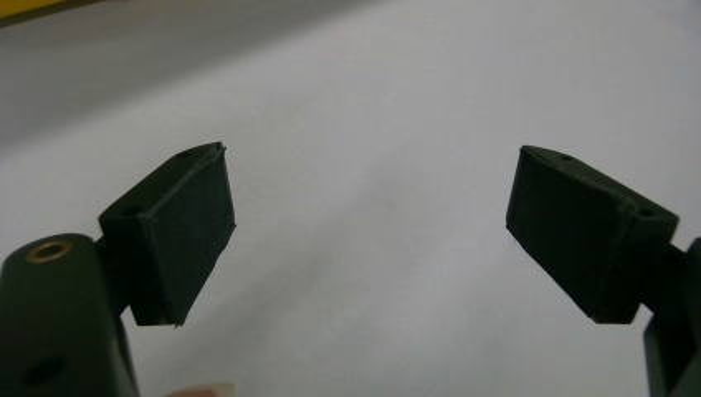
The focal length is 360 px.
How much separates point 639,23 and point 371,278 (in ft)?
0.951

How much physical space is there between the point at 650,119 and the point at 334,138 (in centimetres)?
20.0

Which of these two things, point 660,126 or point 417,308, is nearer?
point 417,308

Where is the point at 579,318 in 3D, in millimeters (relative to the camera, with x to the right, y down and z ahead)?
(101, 53, 157)

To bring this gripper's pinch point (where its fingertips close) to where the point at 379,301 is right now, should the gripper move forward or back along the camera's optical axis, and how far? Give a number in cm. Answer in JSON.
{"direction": "forward", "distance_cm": 4.0}

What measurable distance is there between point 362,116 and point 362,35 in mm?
63

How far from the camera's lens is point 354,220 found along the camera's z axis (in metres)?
0.162

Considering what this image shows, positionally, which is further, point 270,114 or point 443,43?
point 443,43

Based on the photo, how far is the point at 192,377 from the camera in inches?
4.91

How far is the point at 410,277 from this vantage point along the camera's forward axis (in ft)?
0.505

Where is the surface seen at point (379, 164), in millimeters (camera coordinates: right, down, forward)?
(14, -17, 177)

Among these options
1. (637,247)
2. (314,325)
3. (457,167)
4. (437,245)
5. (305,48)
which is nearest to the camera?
(637,247)

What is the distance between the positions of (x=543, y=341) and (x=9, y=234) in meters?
0.218

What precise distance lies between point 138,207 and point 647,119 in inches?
10.92

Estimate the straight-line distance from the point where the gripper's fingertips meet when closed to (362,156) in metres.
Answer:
0.072

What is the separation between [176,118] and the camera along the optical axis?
172 millimetres

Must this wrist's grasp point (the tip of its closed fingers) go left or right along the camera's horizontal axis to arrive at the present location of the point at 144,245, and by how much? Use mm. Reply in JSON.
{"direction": "left", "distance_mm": 44}

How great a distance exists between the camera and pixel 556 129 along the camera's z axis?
8.11 inches

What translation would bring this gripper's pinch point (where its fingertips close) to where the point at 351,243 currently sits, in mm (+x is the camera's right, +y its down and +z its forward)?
(-4, 24, 49)

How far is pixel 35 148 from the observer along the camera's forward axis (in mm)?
155

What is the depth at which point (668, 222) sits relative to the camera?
6.6 cm

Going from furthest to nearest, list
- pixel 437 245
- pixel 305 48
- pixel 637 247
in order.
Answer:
pixel 305 48, pixel 437 245, pixel 637 247

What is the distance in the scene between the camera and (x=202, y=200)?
0.085 meters

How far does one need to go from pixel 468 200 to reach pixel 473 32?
12.7cm

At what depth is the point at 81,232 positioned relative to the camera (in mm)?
142

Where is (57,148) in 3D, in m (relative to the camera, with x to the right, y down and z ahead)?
(-0.129, -0.022, 0.156)

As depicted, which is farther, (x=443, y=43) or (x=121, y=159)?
(x=443, y=43)
